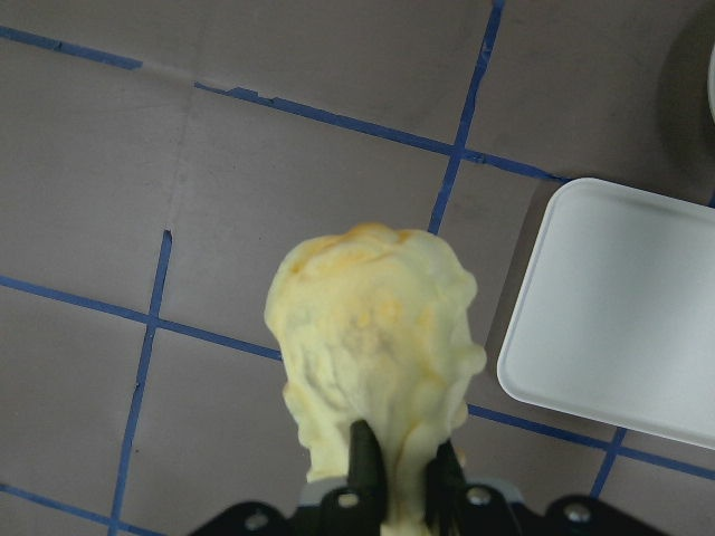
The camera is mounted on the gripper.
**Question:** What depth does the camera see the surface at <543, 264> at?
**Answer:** approximately 48.7 cm

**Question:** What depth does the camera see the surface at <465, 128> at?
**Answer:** approximately 47.1 cm

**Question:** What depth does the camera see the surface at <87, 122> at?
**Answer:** approximately 49.2 cm

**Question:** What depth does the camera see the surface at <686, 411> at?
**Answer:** approximately 50.6 cm

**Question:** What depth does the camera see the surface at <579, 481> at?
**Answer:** approximately 53.1 cm

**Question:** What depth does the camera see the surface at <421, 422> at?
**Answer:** approximately 14.6 cm

